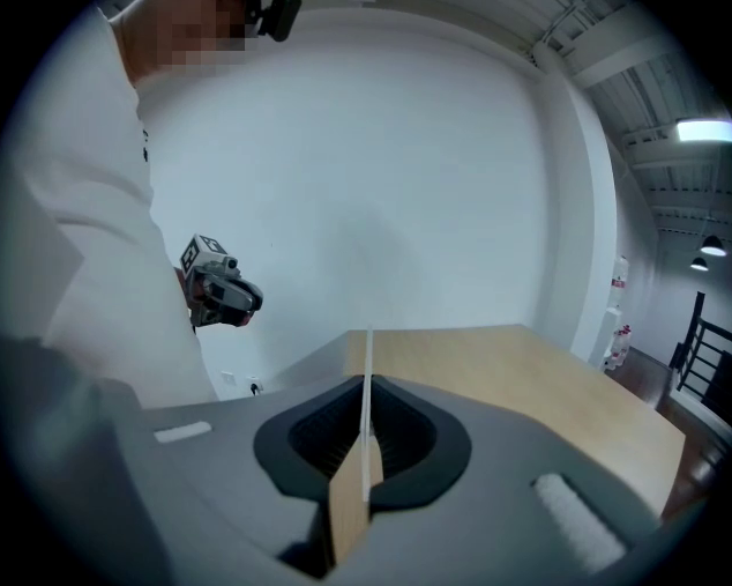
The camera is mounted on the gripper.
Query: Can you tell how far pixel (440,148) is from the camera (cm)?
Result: Close to 62.8 centimetres.
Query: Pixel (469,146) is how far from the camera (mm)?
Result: Around 623 millimetres.
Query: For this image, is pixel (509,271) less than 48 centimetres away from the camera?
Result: No.
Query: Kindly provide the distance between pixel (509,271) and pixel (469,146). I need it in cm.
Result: I'd say 67.5 centimetres.
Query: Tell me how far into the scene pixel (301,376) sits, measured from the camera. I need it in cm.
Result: Looks like 85.7 centimetres.
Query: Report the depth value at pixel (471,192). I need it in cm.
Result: 67.9 centimetres from the camera.
